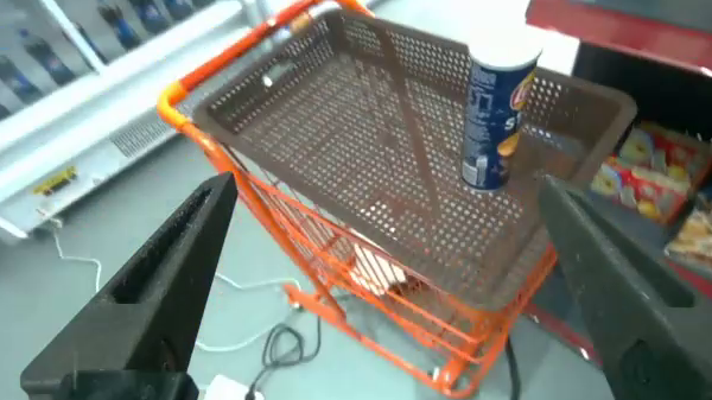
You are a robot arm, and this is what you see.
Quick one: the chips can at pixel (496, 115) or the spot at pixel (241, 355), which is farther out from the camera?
Farther: the spot at pixel (241, 355)
